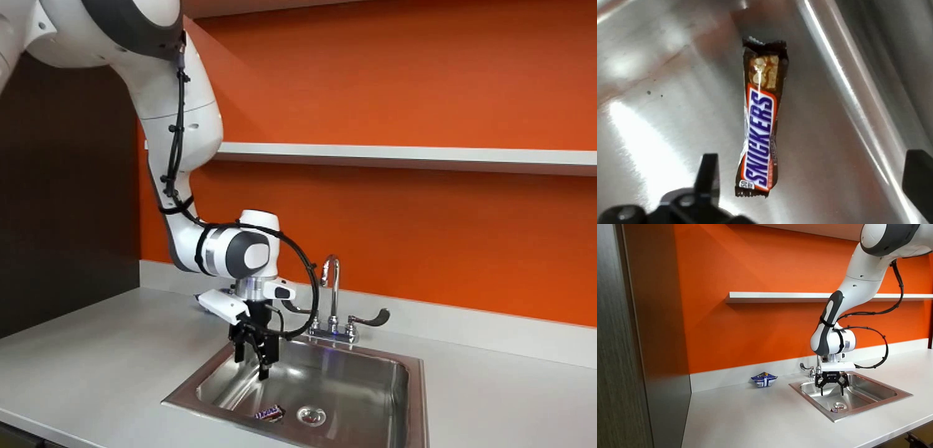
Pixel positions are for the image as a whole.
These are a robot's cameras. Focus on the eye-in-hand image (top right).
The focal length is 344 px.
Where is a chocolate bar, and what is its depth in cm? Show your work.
Position in the image: (761, 125)
Edge pixels: (758, 195), (765, 42)
Span in the image = sqrt((765 - 758)^2 + (195 - 42)^2) = 153 px
Physical span: about 11.9 cm
Distance = focal length * physical span / span in the image = 344 * 11.9 / 153 = 26.8 cm
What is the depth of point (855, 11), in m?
0.221
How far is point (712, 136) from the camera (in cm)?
29.0
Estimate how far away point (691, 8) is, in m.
0.253
